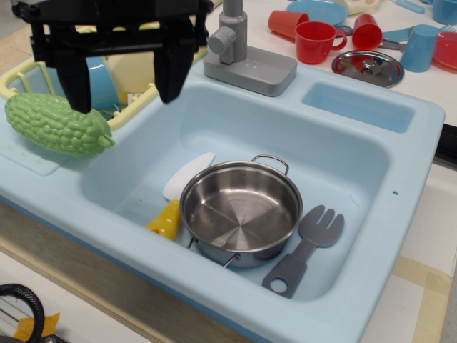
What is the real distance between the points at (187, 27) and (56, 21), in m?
0.07
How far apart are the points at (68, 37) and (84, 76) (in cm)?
2.3
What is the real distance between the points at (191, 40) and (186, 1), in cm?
2.1
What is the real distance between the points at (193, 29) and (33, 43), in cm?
8.8
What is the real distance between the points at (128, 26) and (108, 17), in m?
0.01
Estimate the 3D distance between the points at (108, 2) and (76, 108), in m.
0.07
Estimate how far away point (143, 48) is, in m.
0.26
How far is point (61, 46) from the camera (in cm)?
22.9
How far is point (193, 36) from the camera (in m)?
0.26
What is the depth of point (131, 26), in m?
0.23
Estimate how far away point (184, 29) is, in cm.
25.5
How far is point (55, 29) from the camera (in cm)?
23.1
